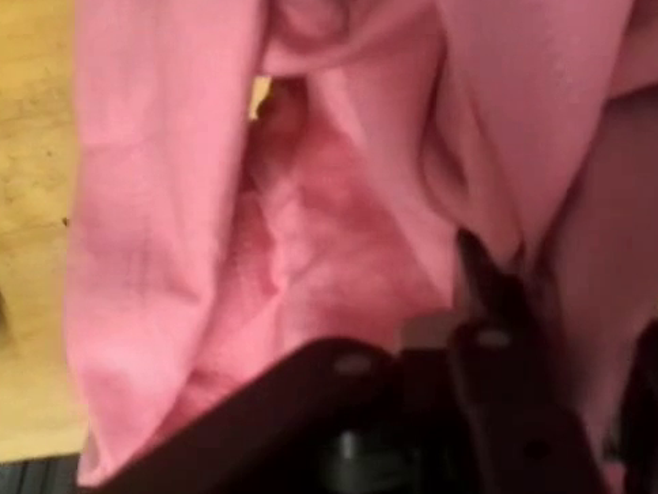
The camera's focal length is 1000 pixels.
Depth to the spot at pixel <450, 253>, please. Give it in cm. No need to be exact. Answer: About 17 centimetres.
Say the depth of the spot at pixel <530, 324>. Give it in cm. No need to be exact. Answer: About 14 centimetres.
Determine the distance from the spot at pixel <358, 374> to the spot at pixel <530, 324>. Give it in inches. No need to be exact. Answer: About 1 inch.
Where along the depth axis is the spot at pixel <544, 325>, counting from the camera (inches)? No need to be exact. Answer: About 6 inches.
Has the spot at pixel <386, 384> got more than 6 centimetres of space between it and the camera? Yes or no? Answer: Yes.
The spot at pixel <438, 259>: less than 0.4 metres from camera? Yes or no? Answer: Yes.
